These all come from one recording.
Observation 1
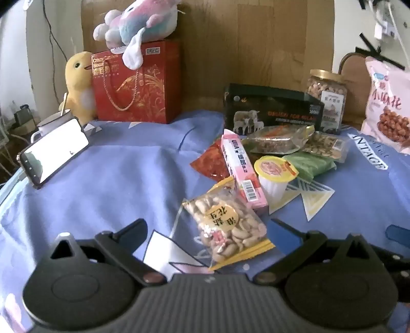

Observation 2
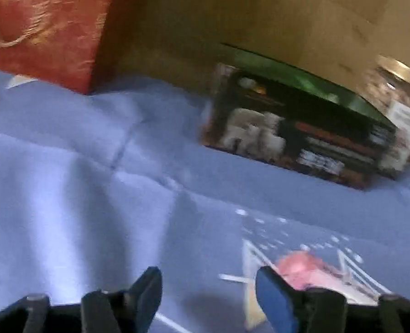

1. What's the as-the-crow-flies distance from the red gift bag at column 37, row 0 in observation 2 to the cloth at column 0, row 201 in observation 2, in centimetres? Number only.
22.6
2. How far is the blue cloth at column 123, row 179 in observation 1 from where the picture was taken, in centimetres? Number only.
25.0
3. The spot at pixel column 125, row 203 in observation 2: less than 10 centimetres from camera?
Nope.
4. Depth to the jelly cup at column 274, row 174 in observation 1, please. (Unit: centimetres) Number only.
18.5
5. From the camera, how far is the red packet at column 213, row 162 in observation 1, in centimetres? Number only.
26.2
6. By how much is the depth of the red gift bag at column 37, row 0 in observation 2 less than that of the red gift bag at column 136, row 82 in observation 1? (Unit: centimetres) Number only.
6.8
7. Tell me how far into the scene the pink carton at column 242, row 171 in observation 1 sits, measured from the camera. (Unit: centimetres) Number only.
20.3
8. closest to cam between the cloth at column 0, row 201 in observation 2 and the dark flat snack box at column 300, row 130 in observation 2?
cloth
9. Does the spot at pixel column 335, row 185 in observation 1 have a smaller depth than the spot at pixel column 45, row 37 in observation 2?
Yep.
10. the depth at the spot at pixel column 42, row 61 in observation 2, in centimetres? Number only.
32.9
